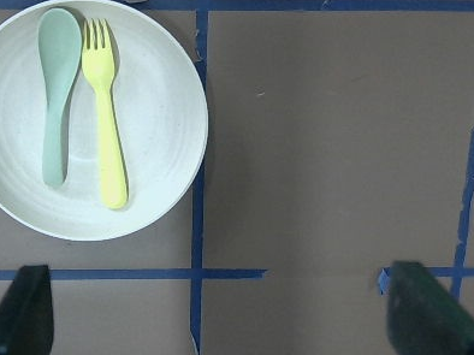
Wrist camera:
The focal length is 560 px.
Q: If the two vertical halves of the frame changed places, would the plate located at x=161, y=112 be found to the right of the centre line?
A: Yes.
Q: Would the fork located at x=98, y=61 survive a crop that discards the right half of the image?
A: Yes.
